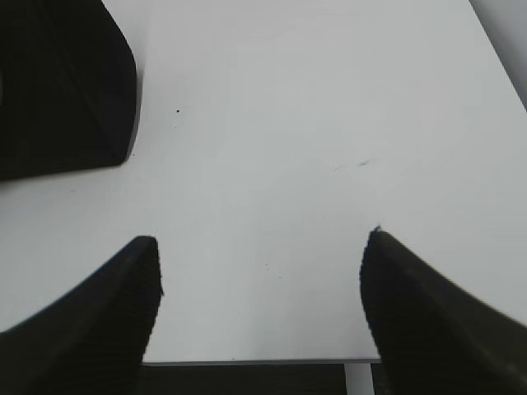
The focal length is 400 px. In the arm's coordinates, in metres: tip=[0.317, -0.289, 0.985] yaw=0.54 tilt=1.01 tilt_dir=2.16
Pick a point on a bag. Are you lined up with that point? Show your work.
Bag: pixel (58, 82)
Spot straight below the gripper: (280, 375)
Offset right in the image ~ -0.180 m
Offset up in the image ~ 0.221 m
Image right, in the arm's axes = (cos(yaw), sin(yaw)) = (cos(0.54), sin(0.54)) = (0.858, 0.514)
Image up, in the arm's axes = (-sin(yaw), cos(yaw)) = (-0.514, 0.858)
Move = offset right * image right + offset up * image up = -0.180 * (0.858, 0.514) + 0.221 * (-0.514, 0.858) = (-0.268, 0.097) m
New position = tip + move = (0.317, -0.289) + (-0.268, 0.097) = (0.049, -0.192) m
Distance to move = sqrt((-0.268)**2 + 0.097**2) = 0.285 m
Lined up (within 0.02 m)? 0.285 >= 0.02, so no
